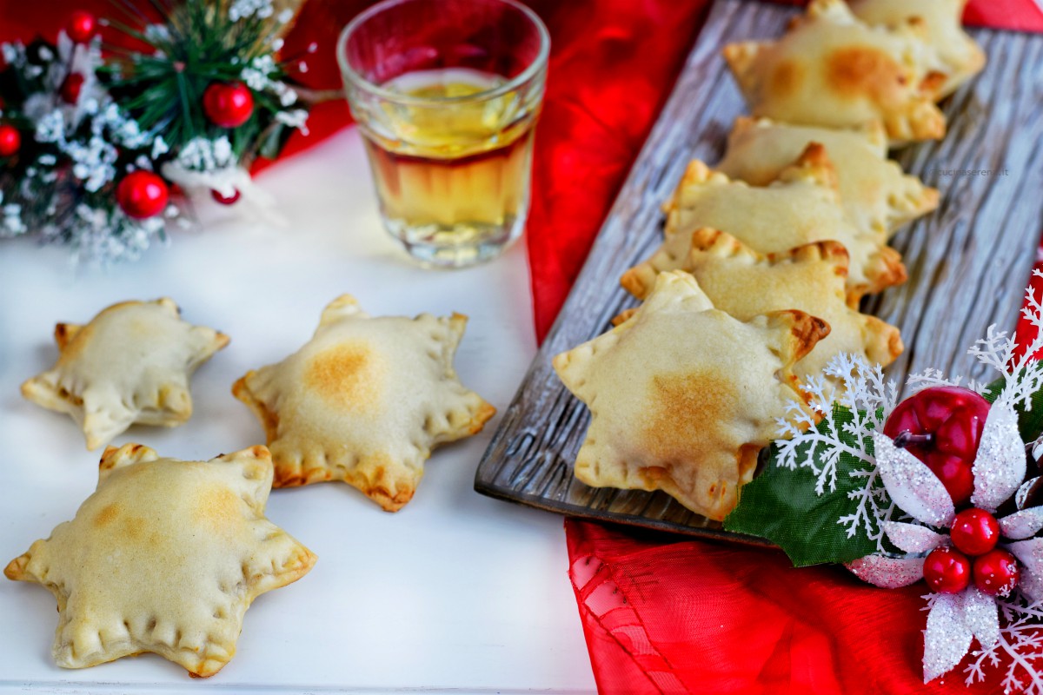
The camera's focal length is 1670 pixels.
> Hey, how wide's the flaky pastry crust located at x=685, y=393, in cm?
7.8 cm
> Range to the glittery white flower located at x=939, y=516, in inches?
16.7 in
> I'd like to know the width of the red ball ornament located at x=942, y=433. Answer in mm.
30 mm
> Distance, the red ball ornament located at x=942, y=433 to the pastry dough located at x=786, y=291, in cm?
7.5 cm
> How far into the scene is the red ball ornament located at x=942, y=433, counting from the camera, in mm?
425 mm
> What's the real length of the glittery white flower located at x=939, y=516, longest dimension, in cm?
7.1 cm
